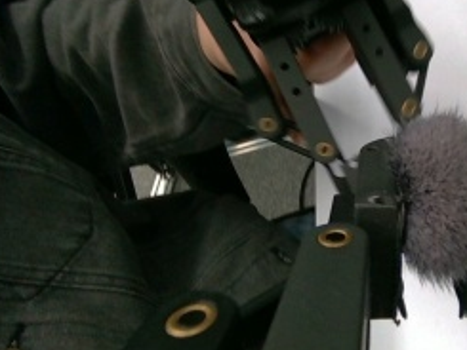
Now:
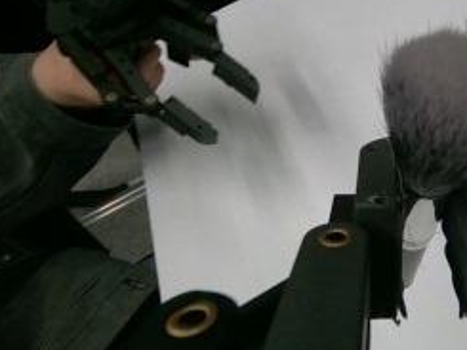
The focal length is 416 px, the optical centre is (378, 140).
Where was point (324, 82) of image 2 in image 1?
out of view
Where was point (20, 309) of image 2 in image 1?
[179, 244]
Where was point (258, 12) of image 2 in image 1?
out of view
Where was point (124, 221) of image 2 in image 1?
[260, 162]
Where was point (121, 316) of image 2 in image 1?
[264, 287]
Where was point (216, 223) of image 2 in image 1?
hidden
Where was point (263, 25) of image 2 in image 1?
out of view
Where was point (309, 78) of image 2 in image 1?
out of view
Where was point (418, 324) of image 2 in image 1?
out of view
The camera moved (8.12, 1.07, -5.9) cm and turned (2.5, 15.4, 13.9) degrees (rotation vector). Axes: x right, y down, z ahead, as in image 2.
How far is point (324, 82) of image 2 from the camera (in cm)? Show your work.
In image 1: out of view, so can't triangulate
Estimated depth ≈ 40.4 cm
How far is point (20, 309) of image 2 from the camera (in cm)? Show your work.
In image 1: (179, 244)
Lens distortion: small
With the camera's turn undone = (179, 244) rotated by (-2.5, -15.4, -13.9) degrees = (56, 354)
Disparity in y = 354 − 309 = 45 px
Pixels from centre = 354 − 140 = 214 px
Depth = (focal length × move down − pixels from centre × move ahead) ÷ disparity = (416 × 1.07 − 214 × (-5.9)) ÷ 45 = (445.12 − (-1262.6)) ÷ 45 = 1707.72 ÷ 45 = 37.9 cm
